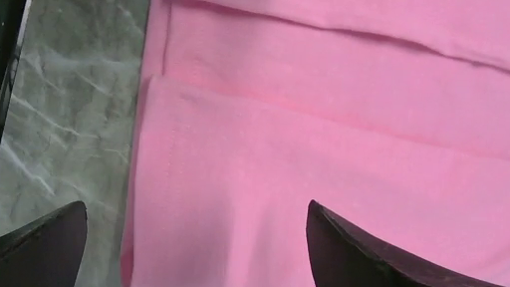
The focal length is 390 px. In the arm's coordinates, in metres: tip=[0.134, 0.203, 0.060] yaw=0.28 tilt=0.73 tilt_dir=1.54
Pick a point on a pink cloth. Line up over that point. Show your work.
Pink cloth: pixel (330, 65)
Spot straight below the gripper: (173, 183)
Error right in the image ~ 0.085 m
Error up in the image ~ 0.058 m
Image right, in the arm's axes = (cos(yaw), sin(yaw)) = (cos(0.28), sin(0.28)) = (0.961, 0.276)
Image up, in the arm's axes = (-sin(yaw), cos(yaw)) = (-0.276, 0.961)
Move = error right * image right + error up * image up = 0.085 * (0.961, 0.276) + 0.058 * (-0.276, 0.961) = (0.066, 0.079) m
Target = tip + move = (0.134, 0.203) + (0.066, 0.079) = (0.200, 0.282) m
Distance to move = sqrt(0.066**2 + 0.079**2) = 0.103 m
Lined up already (within 0.02 m)? 0.103 >= 0.02, so no
